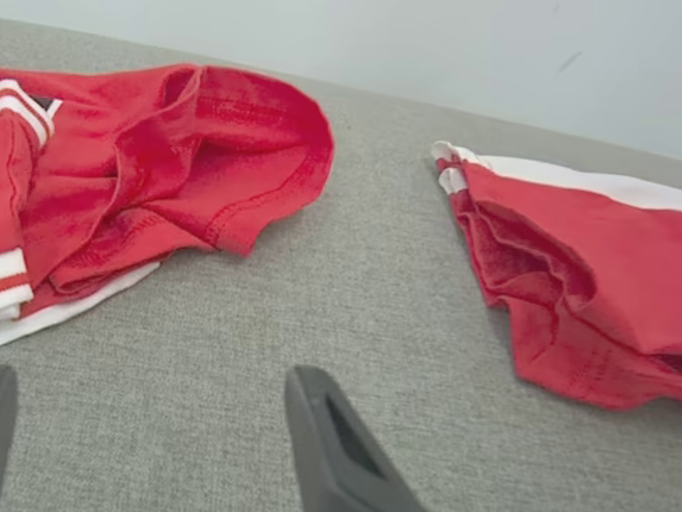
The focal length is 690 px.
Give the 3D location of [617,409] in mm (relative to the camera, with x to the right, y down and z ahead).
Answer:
(82, 48, 238)

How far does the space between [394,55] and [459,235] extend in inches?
13.67

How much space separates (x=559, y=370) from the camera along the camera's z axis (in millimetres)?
234

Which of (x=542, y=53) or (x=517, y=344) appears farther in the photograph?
(x=542, y=53)

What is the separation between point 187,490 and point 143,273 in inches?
3.02

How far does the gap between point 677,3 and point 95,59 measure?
0.464m

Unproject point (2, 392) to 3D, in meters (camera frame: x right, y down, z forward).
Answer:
(-0.047, 0.019, 0.088)

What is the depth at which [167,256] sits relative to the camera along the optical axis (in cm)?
22.5

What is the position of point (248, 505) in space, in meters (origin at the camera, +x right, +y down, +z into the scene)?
(-0.023, 0.064, 0.174)

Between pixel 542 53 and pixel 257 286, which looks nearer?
pixel 257 286

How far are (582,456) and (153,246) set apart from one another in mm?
143

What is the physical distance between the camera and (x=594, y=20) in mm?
616

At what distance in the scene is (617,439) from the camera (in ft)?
0.765

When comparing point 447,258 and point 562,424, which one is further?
point 447,258

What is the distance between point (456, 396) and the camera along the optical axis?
0.735 ft

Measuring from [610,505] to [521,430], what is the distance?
0.030 m

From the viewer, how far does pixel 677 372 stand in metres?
0.233

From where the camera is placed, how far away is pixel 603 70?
25.29 inches

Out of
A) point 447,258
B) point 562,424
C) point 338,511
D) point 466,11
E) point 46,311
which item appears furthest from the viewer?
point 466,11

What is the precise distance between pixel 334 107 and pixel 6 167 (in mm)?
219

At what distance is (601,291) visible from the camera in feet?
0.724

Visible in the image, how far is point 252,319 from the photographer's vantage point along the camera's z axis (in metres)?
0.221

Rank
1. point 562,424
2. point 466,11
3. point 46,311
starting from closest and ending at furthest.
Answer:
point 46,311 < point 562,424 < point 466,11
